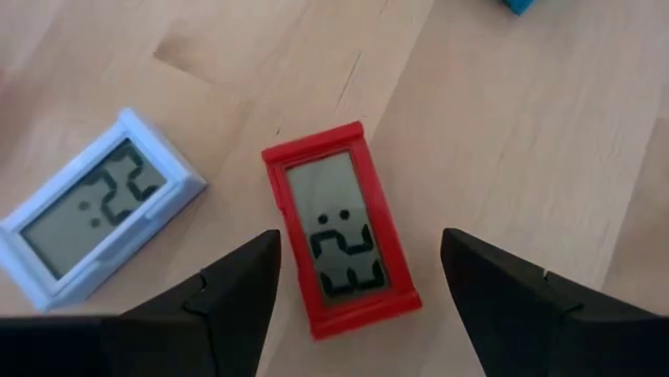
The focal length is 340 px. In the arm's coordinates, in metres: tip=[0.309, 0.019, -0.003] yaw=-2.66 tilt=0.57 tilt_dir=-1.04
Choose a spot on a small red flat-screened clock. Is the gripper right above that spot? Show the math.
Small red flat-screened clock: at (340, 227)
Where the gripper would land: (365, 244)
Gap right in the picture ≈ -0.008 m
Gap up in the picture ≈ 0.006 m
Picture right, in the arm's axes = (cos(yaw), sin(yaw)) = (cos(-2.66), sin(-2.66)) = (-0.886, -0.463)
Picture up, in the arm's axes = (-sin(yaw), cos(yaw)) = (0.463, -0.886)
Move = gap right × picture right + gap up × picture up = -0.008 × (-0.886, -0.463) + 0.006 × (0.463, -0.886) = (0.010, -0.002) m
Goal = tip + move = (0.309, 0.019) + (0.010, -0.002) = (0.319, 0.017) m
Length of the move = √(0.010² + (-0.002)²) = 0.010 m
Lined up (within 0.02 m)? 0.010 < 0.02, so yes
